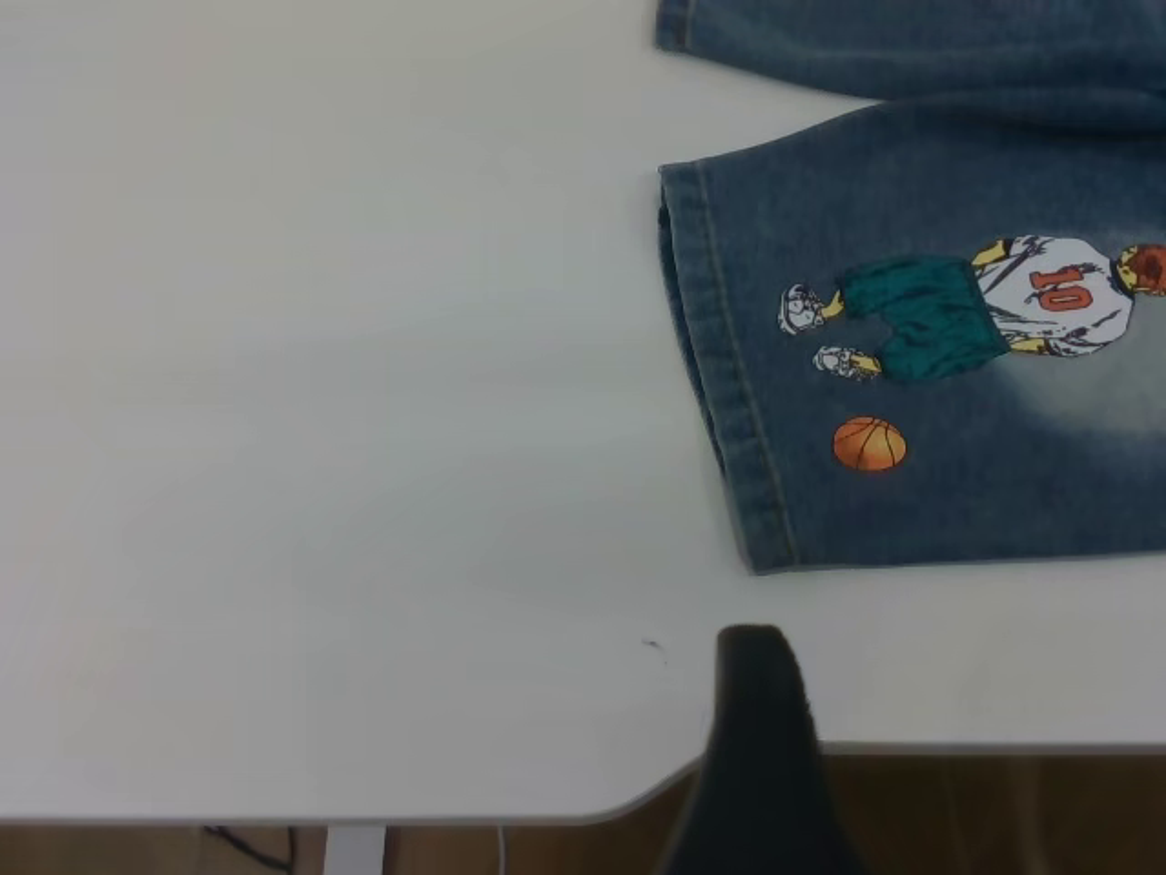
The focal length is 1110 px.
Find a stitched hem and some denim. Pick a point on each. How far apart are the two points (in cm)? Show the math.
Stitched hem: at (695, 281), depth ≈ 43.4 cm
Denim: at (1026, 186), depth ≈ 45.4 cm
Offset in the image plane ≈ 14.1 cm
Depth offset = 45.4 - 43.4 = 2.0 cm
Total distance = √(offset in the image plane² + depth offset²) = √(14.1² + 2.0²) = 14.2 cm
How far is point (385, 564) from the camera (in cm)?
39.4
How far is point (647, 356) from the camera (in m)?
0.425
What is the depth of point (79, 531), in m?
0.413
